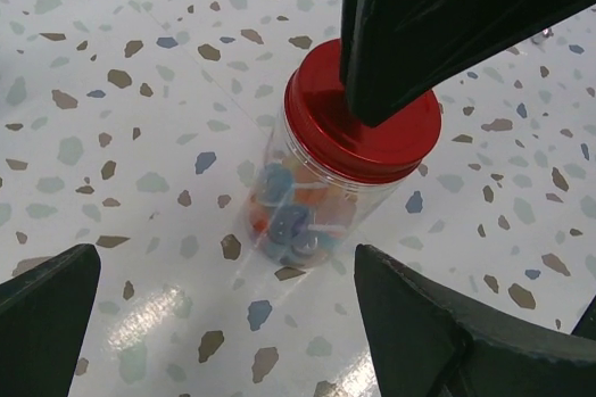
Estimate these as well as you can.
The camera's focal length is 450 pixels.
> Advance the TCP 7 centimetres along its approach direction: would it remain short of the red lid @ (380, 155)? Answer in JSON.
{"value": false}
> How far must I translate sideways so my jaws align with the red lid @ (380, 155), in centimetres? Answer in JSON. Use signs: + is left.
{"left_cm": -5.6}
